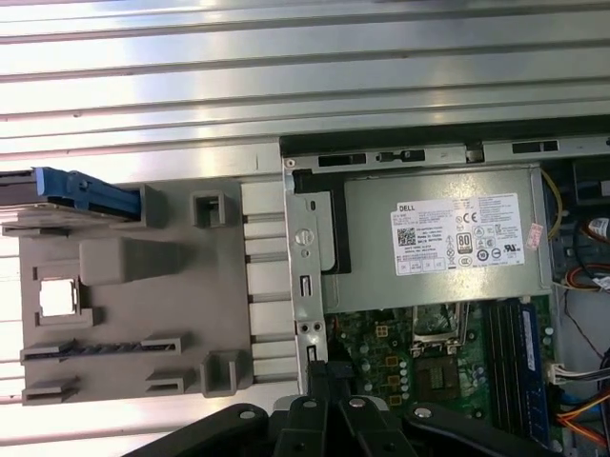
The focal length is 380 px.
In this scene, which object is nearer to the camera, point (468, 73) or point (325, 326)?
point (325, 326)

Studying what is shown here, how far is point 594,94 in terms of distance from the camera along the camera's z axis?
393 millimetres

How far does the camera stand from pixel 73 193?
0.234m

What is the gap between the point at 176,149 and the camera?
378mm

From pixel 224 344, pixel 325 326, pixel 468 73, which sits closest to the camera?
pixel 325 326

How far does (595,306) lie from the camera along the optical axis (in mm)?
378

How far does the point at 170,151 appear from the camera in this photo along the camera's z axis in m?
0.378

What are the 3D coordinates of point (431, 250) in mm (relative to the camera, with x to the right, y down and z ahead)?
(75, 10, 221)

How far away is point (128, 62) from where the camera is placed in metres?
0.381

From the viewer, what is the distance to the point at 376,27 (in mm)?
389

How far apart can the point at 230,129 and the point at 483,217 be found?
259 millimetres

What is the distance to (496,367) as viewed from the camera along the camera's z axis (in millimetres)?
356

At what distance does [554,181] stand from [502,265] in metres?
0.140

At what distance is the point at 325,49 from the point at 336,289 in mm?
279

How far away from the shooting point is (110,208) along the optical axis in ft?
0.945

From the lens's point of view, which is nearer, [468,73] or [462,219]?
[462,219]

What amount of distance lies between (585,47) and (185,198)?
0.446 m

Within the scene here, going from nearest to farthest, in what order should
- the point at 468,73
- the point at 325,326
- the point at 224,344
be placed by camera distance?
the point at 325,326 → the point at 224,344 → the point at 468,73

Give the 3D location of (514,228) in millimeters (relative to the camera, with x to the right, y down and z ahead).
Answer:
(125, -4, 222)

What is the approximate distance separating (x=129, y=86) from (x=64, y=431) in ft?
1.145

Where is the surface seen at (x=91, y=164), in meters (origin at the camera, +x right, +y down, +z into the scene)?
(-0.213, -0.070, 0.376)

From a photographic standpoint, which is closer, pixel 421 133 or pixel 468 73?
pixel 421 133

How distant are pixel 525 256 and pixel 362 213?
100 mm
